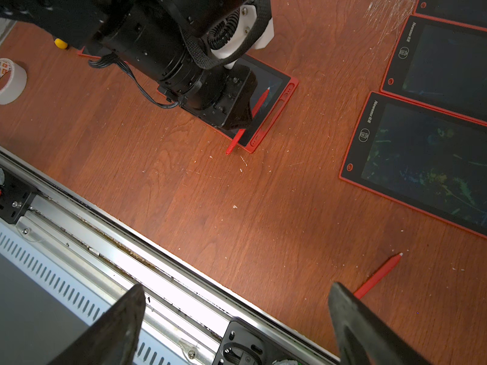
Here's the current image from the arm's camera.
the red stylus at 389,265 lateral offset from jaws ... right by 0.198 m
the red stylus at 389,265 distance from lens ... 0.271 m
